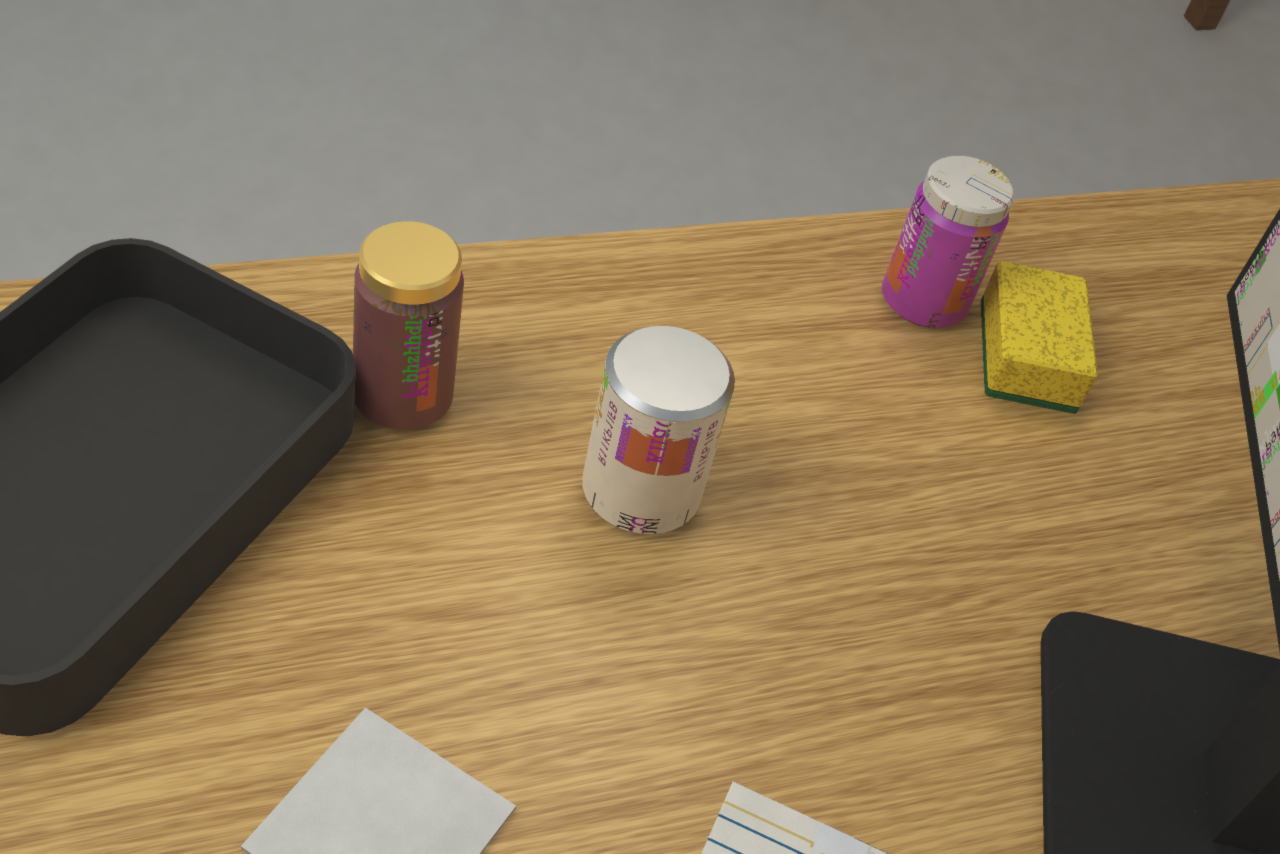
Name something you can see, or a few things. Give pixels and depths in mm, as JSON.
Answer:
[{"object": "jar", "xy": [948, 241], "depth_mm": 998}, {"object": "tile", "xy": [382, 801], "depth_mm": 752}]

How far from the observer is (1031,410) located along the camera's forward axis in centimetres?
102.2

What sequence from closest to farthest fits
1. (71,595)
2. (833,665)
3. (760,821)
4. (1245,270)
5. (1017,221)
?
(760,821) < (71,595) < (833,665) < (1245,270) < (1017,221)

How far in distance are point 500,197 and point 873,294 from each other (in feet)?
3.57

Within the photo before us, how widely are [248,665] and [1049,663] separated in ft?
1.48

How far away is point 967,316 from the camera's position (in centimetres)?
107.7

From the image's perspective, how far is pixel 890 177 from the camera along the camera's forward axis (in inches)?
88.67

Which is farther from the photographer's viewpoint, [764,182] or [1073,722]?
[764,182]

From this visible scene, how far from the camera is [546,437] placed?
936mm

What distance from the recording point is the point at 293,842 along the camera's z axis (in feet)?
2.40

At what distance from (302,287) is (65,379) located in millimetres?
164

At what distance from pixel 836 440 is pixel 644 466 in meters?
0.18

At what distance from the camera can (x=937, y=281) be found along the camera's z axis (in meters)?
1.02

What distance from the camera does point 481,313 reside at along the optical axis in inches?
39.39

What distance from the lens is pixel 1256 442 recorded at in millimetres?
846

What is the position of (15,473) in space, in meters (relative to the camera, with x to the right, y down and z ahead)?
(-0.355, 0.026, 0.851)

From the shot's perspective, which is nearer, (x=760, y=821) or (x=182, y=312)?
(x=760, y=821)

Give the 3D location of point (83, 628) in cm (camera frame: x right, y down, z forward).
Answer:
(-29.5, 10.7, 79.1)
